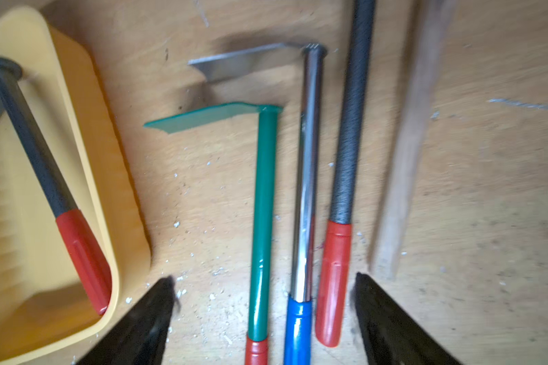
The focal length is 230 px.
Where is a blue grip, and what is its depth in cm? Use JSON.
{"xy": [298, 320], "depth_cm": 23.0}
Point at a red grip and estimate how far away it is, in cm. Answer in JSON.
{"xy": [88, 258], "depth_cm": 23.8}
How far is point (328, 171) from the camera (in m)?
0.247
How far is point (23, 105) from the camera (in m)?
0.284
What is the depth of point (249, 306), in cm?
25.0
